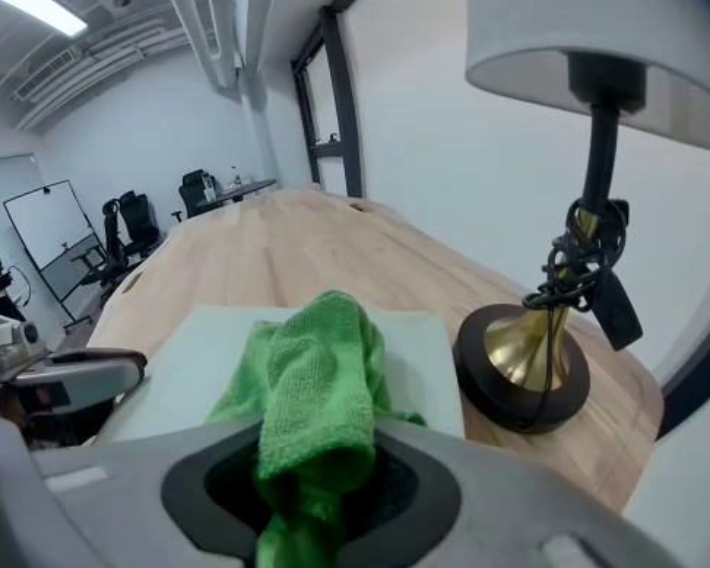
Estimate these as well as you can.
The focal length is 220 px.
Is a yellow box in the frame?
No.
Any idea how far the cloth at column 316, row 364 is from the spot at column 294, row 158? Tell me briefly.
Close to 235.1 cm.
